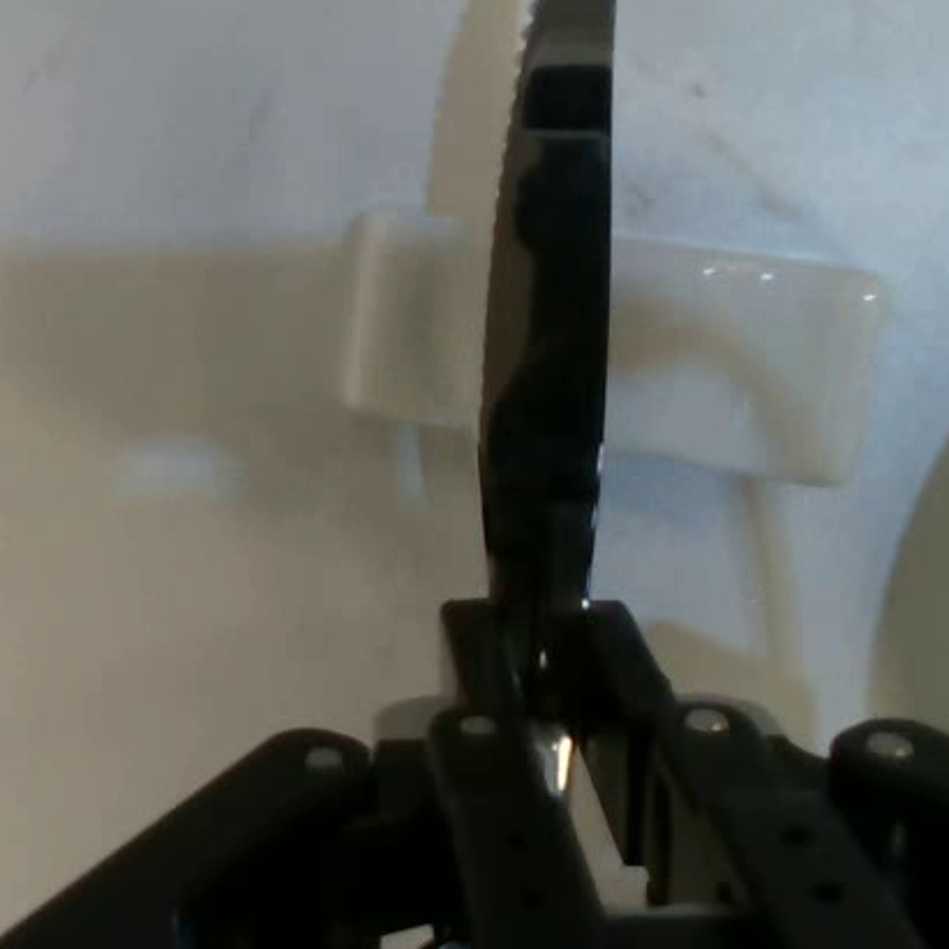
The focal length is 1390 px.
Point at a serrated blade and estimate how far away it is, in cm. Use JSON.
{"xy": [550, 243], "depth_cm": 15.3}
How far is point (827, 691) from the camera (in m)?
0.218
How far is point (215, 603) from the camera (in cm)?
22.9
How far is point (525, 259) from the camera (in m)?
0.155
